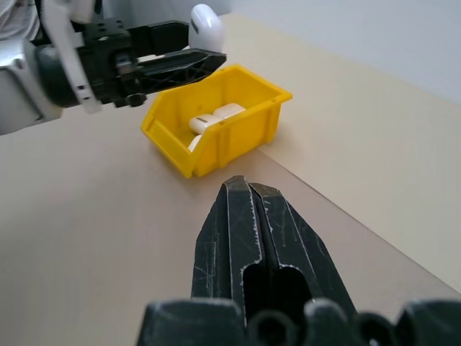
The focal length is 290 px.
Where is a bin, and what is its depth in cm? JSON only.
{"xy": [216, 127], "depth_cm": 30.7}
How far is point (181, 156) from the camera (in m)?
0.332
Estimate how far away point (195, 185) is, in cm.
35.6
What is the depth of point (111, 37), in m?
0.208
